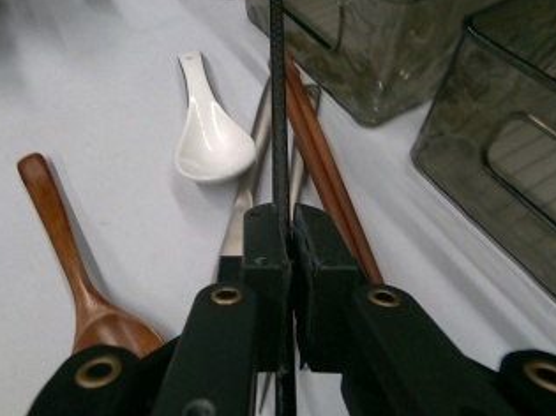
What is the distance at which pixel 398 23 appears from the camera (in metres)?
0.172

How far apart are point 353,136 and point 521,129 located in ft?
0.294

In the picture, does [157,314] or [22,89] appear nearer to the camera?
[157,314]

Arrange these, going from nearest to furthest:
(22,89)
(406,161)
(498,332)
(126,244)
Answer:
(498,332)
(126,244)
(406,161)
(22,89)

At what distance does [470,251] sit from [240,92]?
15.9cm

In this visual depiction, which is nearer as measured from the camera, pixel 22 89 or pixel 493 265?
pixel 493 265

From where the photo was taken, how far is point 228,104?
0.240 meters

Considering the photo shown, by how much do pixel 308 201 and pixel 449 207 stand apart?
6.9 cm

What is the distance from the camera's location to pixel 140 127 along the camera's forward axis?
0.758 ft

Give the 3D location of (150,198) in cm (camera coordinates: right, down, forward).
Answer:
(-6.8, -0.5, 20.1)

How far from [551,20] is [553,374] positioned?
0.188 metres

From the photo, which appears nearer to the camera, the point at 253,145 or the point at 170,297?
the point at 170,297

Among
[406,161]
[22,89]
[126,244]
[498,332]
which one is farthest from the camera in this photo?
[22,89]

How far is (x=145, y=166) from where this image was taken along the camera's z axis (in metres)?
0.213

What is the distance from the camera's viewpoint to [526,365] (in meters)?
0.059

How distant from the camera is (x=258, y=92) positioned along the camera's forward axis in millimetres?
245

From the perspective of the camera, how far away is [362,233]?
0.181 metres

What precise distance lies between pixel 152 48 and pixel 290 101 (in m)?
0.128

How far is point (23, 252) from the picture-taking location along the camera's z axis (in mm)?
184

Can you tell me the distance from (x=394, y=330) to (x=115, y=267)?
152 millimetres

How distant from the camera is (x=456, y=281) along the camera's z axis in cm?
17.3

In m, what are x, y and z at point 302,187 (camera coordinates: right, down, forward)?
(0.012, -0.011, 0.201)

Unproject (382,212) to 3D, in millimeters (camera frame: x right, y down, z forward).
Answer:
(51, 2, 193)
